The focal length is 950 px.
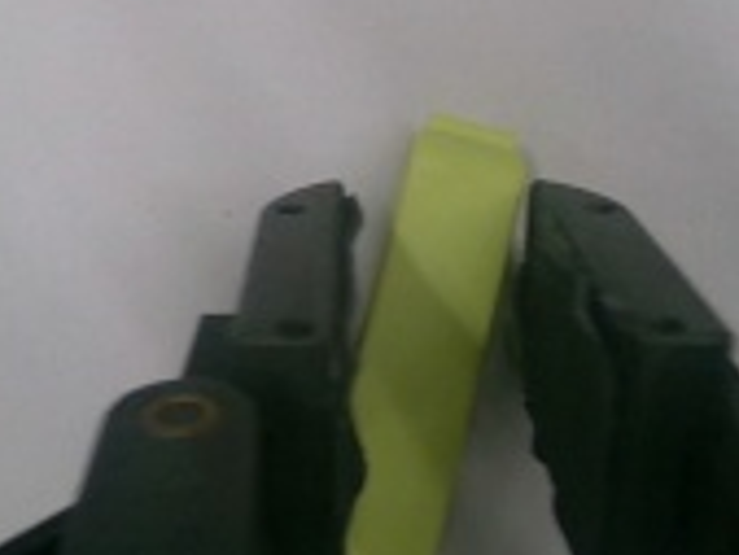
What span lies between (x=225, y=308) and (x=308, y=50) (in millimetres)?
34

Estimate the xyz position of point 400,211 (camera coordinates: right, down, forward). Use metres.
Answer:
(0.003, -0.007, 0.094)

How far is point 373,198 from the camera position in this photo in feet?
0.378

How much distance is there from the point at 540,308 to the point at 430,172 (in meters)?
0.018

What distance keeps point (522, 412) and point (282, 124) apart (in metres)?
0.045

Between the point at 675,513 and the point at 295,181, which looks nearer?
the point at 675,513

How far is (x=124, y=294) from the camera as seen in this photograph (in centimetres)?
11.6

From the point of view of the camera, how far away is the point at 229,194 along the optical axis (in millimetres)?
116

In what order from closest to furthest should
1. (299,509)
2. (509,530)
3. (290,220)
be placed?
(299,509)
(290,220)
(509,530)

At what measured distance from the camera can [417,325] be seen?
9.2cm

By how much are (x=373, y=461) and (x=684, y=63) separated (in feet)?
0.204

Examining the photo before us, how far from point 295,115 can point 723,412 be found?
6.6cm

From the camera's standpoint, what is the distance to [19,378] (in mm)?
115

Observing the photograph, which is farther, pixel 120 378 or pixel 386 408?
pixel 120 378

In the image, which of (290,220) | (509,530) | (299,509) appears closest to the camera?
(299,509)

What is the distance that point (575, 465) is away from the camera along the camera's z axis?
3.16 inches

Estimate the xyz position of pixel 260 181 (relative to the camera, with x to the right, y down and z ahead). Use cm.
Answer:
(-1.3, -1.2, 11.6)

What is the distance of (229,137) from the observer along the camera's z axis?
0.383ft

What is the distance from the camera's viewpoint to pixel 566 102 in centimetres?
11.5

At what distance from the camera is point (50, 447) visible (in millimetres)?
115

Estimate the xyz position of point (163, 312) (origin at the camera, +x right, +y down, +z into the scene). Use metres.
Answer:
(-0.025, 0.004, 0.115)

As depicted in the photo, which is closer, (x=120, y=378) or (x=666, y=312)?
(x=666, y=312)

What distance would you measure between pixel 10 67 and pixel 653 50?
0.264 ft
